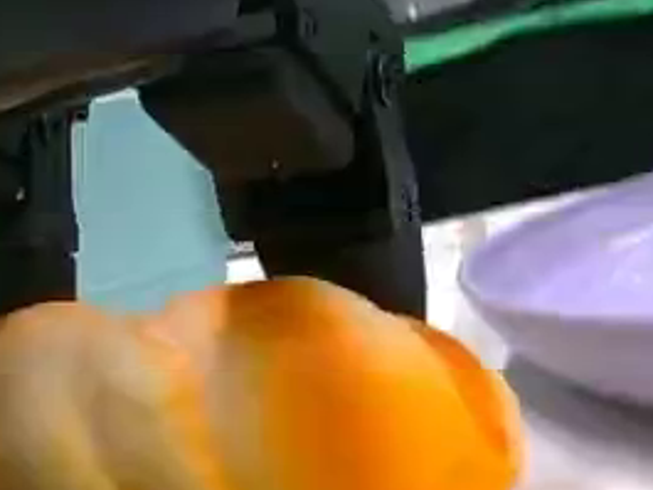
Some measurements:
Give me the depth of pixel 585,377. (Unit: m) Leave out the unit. 0.182
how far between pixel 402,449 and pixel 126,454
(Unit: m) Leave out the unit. 0.038
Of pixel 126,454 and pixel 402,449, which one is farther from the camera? pixel 402,449
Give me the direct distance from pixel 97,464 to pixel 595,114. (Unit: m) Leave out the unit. 0.747
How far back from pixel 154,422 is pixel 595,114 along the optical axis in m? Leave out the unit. 0.693
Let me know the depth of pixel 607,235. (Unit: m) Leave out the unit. 0.291
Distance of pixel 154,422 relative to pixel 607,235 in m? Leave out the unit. 0.212
